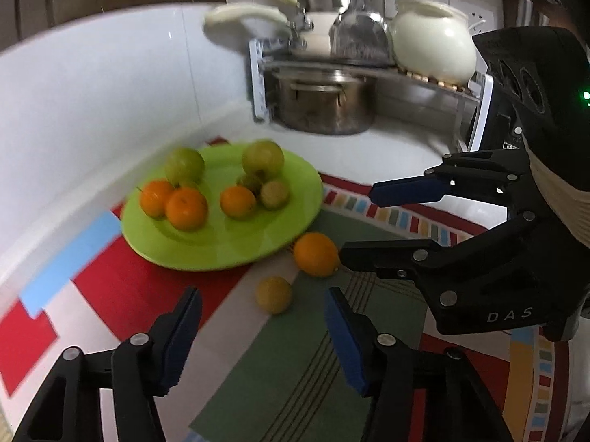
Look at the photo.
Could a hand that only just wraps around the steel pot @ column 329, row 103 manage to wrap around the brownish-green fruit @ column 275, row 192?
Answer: yes
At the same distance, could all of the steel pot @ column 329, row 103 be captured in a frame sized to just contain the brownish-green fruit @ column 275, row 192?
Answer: no
